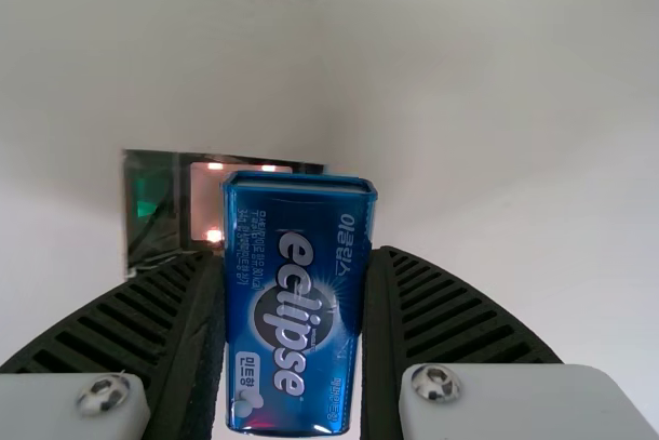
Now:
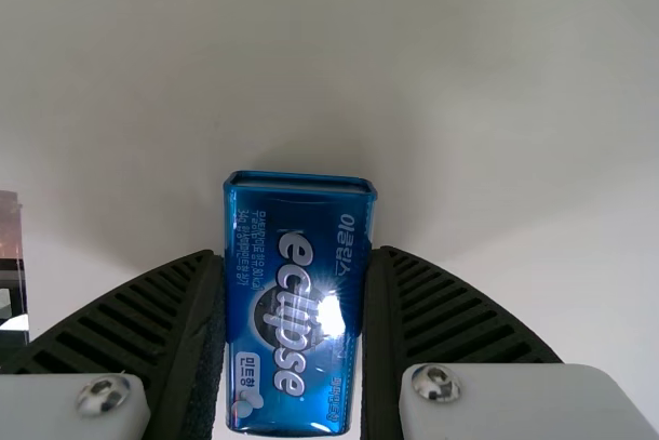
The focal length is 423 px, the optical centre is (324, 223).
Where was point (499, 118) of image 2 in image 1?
out of view
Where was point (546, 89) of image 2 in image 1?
out of view
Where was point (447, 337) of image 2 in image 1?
on the gripper
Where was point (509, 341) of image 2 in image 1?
on the gripper
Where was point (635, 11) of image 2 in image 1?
out of view
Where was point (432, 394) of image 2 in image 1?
on the gripper
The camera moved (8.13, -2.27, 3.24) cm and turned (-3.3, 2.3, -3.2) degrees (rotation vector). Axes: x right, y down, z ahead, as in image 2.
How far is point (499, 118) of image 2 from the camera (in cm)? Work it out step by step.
Same point in image 1: out of view, so can't triangulate
Estimated depth ≈ 12.2 cm
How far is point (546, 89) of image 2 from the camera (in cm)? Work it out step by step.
Same point in image 1: out of view, so can't triangulate
Estimated depth ≈ 12.1 cm
